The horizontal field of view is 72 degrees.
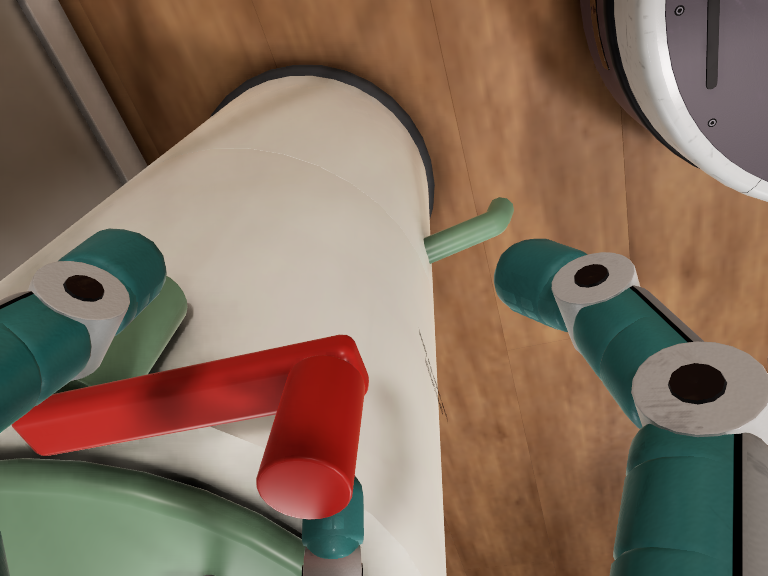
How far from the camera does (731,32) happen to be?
48.2cm

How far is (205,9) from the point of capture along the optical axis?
2.340ft

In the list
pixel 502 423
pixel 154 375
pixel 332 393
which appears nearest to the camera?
pixel 332 393

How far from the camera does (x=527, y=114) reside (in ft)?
2.505

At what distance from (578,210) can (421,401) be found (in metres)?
0.611

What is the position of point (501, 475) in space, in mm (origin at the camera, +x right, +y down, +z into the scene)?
(263, 419, 1181)

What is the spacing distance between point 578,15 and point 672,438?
30.27 inches

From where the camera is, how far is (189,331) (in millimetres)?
239

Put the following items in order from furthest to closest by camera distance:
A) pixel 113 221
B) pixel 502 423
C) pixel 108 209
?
pixel 502 423, pixel 108 209, pixel 113 221

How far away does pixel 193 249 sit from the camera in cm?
29.5

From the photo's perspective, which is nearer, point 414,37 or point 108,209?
point 108,209

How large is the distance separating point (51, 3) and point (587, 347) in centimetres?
86.9

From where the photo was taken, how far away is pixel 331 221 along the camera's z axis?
0.382m

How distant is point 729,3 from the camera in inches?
18.51

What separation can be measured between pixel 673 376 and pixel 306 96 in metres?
0.611

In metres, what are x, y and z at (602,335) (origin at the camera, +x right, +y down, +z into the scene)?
(0.033, 0.007, 0.079)

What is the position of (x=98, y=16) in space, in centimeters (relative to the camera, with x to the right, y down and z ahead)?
(-39.2, -37.3, 72.5)

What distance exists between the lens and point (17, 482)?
0.212 metres

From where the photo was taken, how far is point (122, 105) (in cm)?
78.8

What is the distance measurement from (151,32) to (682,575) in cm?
85.7

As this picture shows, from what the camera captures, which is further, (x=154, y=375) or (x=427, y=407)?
(x=427, y=407)

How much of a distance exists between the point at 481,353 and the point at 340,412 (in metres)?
0.900

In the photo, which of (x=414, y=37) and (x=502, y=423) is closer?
(x=414, y=37)
